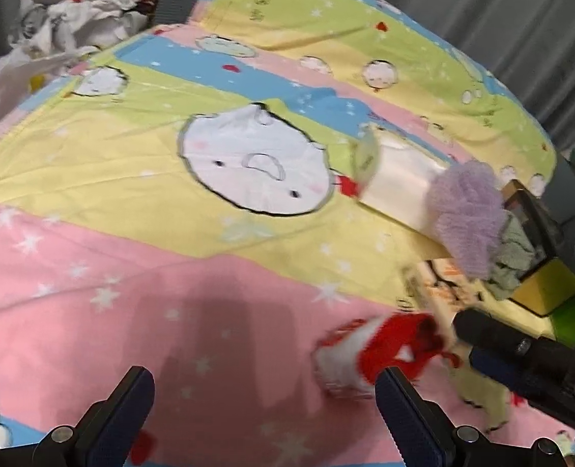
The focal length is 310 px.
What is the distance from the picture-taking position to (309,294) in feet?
0.669

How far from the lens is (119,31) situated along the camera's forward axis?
450 millimetres

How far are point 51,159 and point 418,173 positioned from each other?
311mm

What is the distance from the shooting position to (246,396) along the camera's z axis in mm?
142

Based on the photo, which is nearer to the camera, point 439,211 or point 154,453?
point 154,453

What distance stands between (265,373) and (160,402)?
0.192 ft

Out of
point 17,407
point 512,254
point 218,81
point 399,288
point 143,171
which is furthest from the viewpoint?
point 218,81

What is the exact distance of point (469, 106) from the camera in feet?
1.993

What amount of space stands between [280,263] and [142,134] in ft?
0.522

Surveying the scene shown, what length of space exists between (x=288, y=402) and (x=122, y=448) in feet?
0.329

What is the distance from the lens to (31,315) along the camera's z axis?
11.6 cm

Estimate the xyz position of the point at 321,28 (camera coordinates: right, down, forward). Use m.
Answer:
(0.072, -0.406, 0.517)

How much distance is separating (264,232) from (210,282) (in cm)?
6.2

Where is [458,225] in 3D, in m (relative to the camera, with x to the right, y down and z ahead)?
(0.151, -0.012, 0.249)

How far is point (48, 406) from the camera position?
0.095m

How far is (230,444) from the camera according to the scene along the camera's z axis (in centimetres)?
12.1

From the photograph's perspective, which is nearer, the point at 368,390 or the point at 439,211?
the point at 368,390

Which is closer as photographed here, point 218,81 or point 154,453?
point 154,453

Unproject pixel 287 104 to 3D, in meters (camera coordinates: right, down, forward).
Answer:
(0.002, -0.160, 0.364)

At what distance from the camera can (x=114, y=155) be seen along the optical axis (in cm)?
20.9

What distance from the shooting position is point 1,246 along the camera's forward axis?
0.129 metres

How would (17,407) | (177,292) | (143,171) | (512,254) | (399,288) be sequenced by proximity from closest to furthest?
(17,407) → (177,292) → (143,171) → (399,288) → (512,254)

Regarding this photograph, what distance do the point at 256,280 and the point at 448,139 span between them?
1.946 ft
